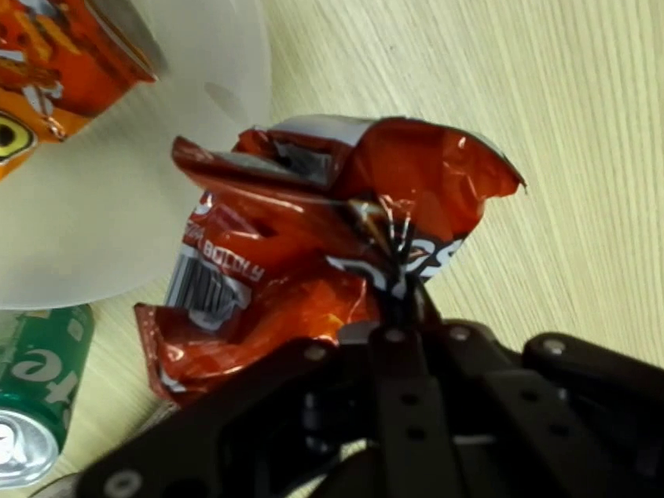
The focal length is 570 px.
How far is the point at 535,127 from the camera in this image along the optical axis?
349 millimetres

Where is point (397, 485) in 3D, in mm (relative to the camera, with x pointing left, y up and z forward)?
(-8, -31, 77)

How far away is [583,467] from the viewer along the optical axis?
8.1cm

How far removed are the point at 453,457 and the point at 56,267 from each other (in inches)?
8.98

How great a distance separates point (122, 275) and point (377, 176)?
0.15m

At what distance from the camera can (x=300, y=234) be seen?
0.512ft

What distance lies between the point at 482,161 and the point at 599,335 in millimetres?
352

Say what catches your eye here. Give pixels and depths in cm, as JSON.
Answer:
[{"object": "crumpled red snack bag", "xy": [276, 240], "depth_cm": 15.8}]

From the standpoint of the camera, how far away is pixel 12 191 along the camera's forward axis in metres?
0.28

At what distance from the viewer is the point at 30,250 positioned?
0.26 metres

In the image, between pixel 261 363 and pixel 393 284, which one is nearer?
pixel 261 363

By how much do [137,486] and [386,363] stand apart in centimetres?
5.0

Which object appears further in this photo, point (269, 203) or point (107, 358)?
point (107, 358)

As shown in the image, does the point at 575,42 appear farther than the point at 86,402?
No

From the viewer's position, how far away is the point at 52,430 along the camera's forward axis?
26.1 centimetres

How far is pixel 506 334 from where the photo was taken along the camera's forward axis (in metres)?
0.44

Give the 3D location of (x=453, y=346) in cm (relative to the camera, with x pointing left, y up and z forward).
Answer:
(-2.6, -2.1, 12.4)

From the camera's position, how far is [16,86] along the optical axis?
23.0cm
